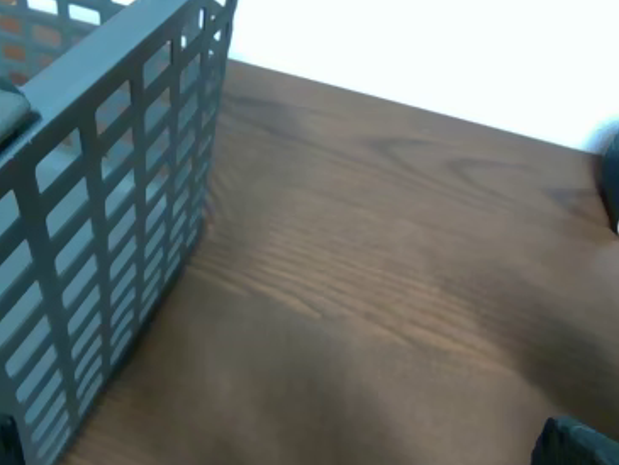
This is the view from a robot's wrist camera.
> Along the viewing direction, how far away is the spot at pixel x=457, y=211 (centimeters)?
About 55.1 centimeters.
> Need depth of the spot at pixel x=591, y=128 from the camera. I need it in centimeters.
Depth: 64.2 centimeters.
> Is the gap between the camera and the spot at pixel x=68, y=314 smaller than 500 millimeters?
Yep
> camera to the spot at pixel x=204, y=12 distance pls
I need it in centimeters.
About 25.6 centimeters from the camera.
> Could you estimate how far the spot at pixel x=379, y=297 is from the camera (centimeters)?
I'd say 46.1 centimeters.
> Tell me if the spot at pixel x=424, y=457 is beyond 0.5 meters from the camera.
Nope
